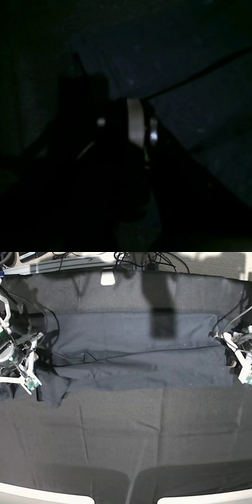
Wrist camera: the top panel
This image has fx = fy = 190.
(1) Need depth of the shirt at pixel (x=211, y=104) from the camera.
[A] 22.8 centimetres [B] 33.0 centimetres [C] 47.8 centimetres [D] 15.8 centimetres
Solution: D
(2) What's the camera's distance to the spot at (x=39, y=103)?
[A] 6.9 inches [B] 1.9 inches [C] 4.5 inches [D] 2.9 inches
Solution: A
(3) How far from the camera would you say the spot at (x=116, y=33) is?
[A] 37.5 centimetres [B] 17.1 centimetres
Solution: B
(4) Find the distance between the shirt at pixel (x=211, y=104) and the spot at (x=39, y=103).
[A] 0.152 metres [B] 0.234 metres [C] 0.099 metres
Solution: A
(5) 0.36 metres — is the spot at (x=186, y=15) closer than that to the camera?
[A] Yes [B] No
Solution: A
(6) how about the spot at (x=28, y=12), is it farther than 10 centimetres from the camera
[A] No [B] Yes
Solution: B
